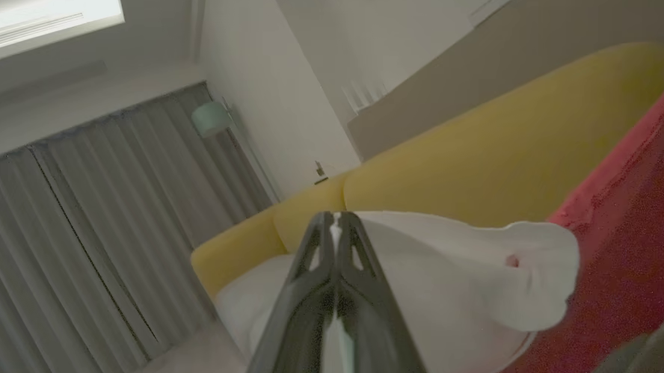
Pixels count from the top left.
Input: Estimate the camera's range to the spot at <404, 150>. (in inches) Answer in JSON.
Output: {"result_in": 46.6}
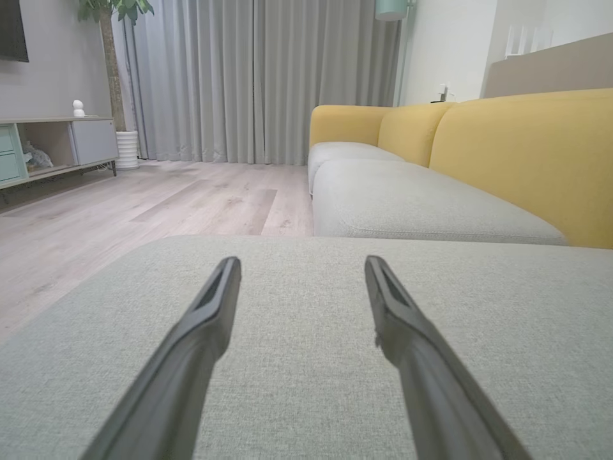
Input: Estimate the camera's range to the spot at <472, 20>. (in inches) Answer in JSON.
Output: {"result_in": 75.5}
